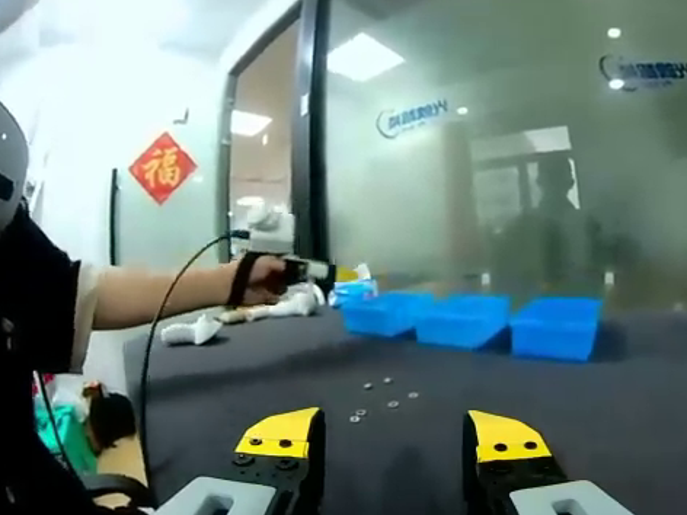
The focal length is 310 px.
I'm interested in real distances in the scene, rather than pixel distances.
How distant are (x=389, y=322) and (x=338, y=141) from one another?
0.728 metres

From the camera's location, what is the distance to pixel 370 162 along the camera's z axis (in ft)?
3.024

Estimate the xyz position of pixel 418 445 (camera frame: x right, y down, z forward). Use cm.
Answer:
(5.3, 14.6, 20.1)

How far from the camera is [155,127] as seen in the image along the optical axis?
1.514 m

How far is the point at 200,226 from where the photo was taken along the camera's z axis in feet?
5.651

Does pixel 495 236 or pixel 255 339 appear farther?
pixel 495 236

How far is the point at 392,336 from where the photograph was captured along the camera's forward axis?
519 millimetres

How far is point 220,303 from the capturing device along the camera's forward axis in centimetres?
42.1

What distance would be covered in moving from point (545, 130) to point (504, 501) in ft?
2.333

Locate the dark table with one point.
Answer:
(673, 405)

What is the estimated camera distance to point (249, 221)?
1.448 ft

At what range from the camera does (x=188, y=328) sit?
0.559m

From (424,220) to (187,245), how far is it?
1452 mm

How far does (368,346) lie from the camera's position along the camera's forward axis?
18.92 inches

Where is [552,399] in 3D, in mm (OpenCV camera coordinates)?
(192, 136, 219)

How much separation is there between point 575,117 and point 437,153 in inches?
14.49

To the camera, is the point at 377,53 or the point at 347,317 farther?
the point at 377,53

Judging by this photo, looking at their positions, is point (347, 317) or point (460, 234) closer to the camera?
point (347, 317)
